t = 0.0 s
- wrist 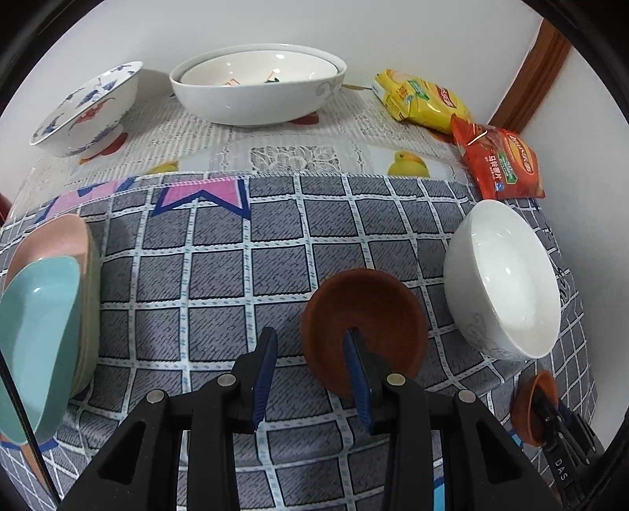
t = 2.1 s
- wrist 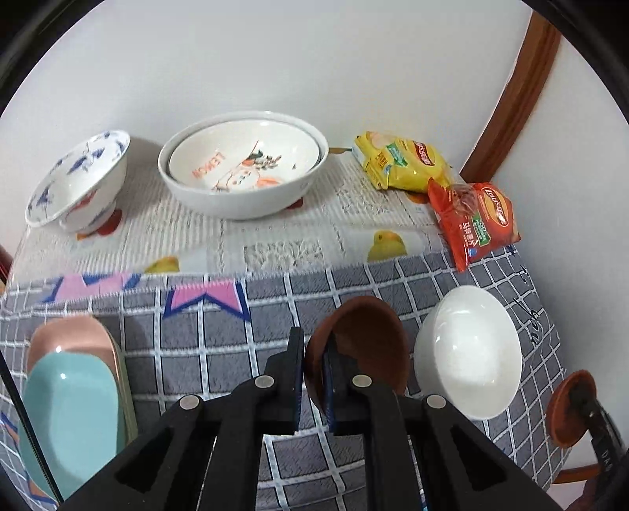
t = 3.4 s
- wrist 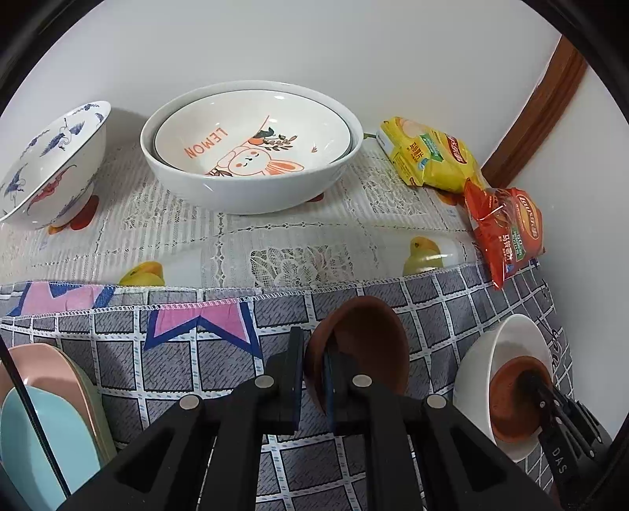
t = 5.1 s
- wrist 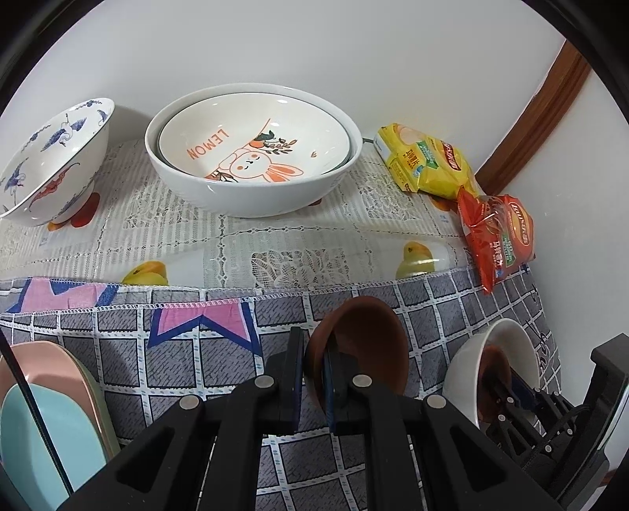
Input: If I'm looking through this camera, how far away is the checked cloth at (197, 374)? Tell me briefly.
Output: That's 13.9 cm.
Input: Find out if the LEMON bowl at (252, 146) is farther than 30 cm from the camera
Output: No.
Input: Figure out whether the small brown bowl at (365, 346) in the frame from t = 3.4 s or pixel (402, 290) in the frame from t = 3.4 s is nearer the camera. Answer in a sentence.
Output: The small brown bowl at (365, 346) in the frame from t = 3.4 s is nearer the lens.
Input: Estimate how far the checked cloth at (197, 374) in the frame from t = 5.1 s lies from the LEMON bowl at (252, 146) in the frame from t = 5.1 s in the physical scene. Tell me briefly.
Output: I get 23.1 cm.
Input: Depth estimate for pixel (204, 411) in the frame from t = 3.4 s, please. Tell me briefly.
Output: It's about 6.4 cm away.
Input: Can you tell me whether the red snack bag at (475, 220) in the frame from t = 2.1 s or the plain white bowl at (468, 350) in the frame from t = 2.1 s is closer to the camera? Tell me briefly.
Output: Going with the plain white bowl.
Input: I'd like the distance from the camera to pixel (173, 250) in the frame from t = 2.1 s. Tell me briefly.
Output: 22.6 cm, roughly.
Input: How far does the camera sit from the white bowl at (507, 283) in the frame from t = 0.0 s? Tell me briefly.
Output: 15.7 cm from the camera.
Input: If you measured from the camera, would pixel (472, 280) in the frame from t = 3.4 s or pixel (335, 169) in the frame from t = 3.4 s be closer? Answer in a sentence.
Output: The closer one is pixel (335, 169) in the frame from t = 3.4 s.
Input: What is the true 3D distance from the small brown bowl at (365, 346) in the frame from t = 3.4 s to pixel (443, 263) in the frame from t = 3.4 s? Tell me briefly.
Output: The distance is about 13.8 cm.
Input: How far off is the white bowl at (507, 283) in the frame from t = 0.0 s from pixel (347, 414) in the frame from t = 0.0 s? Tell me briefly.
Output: Just about 16.9 cm.
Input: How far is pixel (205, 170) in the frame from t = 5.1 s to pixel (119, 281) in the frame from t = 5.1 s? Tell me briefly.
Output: Estimated: 13.1 cm.
